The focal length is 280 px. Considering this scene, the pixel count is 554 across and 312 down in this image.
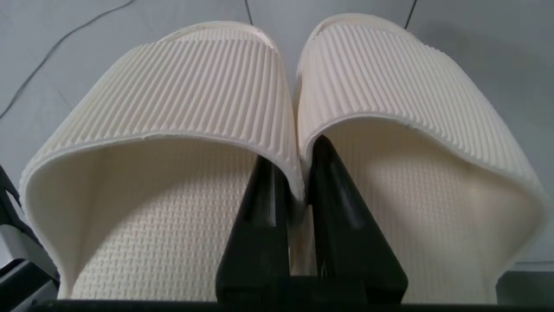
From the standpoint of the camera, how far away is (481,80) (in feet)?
0.81
